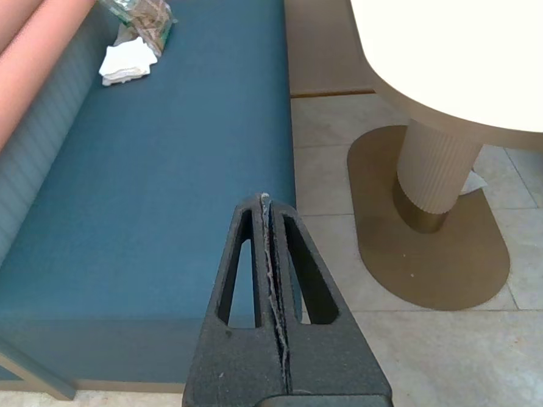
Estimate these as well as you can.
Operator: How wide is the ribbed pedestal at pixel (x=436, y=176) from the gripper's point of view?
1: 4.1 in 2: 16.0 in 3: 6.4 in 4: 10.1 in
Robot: 2
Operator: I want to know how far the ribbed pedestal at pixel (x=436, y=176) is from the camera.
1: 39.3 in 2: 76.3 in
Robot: 1
